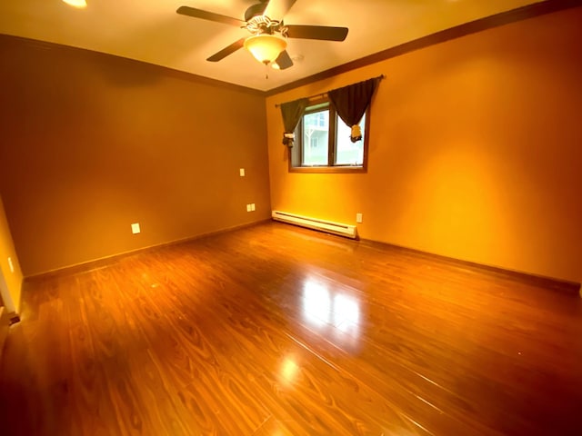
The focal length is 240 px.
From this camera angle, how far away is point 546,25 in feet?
6.27

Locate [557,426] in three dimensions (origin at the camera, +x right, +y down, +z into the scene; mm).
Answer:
(1159, 906, 1034)

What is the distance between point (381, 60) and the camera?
110 inches

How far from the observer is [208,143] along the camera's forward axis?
361cm

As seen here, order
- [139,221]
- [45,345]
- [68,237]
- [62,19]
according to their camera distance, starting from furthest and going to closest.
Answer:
[139,221] > [68,237] > [62,19] > [45,345]

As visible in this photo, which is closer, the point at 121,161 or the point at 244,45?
the point at 244,45

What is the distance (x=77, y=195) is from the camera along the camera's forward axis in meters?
2.62

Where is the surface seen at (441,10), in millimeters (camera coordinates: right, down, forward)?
(1278, -1764, 2021)

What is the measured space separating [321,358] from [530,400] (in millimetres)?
1013

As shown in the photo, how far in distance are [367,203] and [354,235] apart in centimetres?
51

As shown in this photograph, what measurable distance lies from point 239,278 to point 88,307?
126 cm

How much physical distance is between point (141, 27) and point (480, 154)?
340 centimetres

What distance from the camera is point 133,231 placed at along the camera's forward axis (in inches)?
120

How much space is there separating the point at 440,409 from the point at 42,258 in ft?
11.8

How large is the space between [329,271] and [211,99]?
3.00 metres

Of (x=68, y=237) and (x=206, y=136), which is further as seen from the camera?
(x=206, y=136)

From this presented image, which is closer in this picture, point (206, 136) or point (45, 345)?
point (45, 345)

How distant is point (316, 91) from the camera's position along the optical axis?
3.48 metres

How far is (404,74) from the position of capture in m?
2.67

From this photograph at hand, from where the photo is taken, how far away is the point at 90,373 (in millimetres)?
1361

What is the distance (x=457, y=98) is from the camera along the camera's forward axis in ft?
7.82

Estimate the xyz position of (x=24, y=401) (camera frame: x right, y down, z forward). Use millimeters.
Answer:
(-1354, 930, 1208)

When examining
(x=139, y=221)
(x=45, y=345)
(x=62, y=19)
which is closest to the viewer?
(x=45, y=345)
